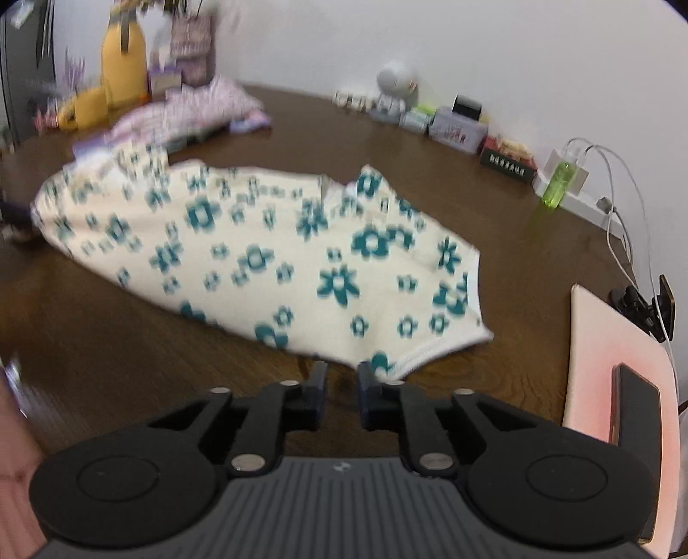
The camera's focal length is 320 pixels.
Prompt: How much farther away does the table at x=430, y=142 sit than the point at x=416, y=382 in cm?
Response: 34.1 cm

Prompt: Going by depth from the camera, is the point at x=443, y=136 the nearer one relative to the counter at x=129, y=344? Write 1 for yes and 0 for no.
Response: 0

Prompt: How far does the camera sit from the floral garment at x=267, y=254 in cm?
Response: 26.1 cm

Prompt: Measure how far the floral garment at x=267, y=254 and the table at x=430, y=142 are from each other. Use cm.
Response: 44.3 cm

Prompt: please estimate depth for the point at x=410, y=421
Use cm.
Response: 7.3 cm

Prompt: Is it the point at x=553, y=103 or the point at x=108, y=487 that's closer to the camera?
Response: The point at x=108, y=487

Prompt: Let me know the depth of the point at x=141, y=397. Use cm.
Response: 17.6 cm

